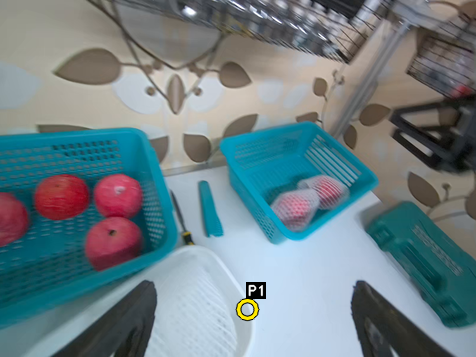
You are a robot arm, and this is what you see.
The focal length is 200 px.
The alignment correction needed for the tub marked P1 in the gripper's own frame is 0.3 inches left and 7.5 inches down.
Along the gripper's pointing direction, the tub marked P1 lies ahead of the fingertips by 4.3 inches.
